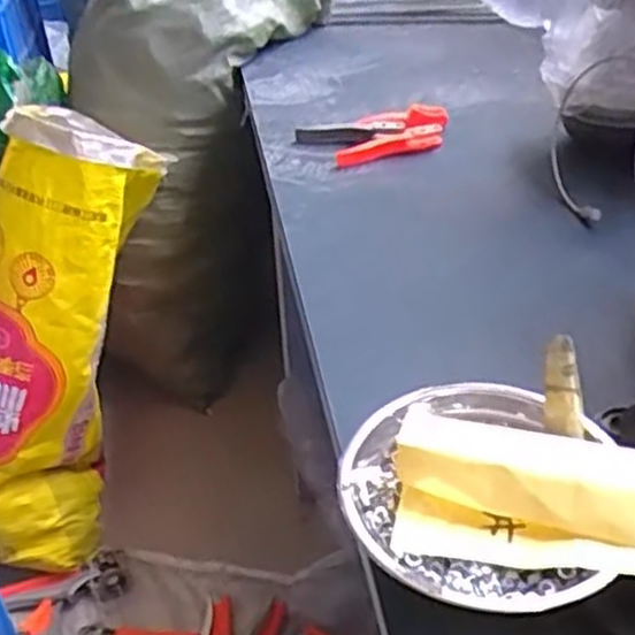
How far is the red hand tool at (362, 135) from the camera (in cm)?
97.2
